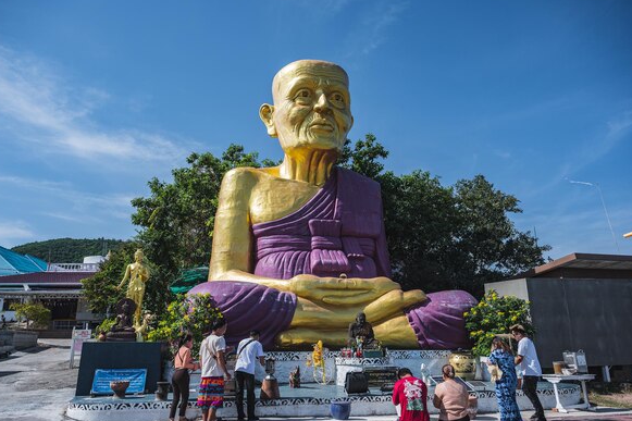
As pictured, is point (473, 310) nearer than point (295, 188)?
Yes

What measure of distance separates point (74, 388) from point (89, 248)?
2766 inches

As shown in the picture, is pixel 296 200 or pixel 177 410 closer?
pixel 177 410

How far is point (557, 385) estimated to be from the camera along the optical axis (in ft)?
23.3

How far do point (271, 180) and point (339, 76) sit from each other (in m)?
2.78

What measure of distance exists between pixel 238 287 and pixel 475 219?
33.2ft

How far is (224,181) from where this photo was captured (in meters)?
11.0

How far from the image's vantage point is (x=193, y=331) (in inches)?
304

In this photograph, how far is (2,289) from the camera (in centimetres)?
2839

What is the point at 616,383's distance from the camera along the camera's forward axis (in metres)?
9.71

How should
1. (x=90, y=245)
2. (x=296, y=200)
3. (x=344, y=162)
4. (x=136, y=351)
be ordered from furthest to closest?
(x=90, y=245) → (x=344, y=162) → (x=296, y=200) → (x=136, y=351)

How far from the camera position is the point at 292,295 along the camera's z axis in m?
8.84

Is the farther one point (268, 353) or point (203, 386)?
point (268, 353)

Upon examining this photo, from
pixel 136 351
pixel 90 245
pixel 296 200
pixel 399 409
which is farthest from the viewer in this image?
pixel 90 245

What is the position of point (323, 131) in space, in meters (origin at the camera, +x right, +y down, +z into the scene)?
(0.16, -1.69, 10.66)

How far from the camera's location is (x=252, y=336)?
5.98 metres

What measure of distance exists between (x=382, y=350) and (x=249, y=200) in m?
4.30

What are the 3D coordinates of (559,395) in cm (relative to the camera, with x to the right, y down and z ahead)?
(340, 258, 700)

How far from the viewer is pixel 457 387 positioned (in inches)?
182

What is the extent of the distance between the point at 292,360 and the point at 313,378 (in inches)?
17.8

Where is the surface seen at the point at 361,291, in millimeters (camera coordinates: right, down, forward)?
(838, 1478, 9190)

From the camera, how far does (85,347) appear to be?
22.3 feet

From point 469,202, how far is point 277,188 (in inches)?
324
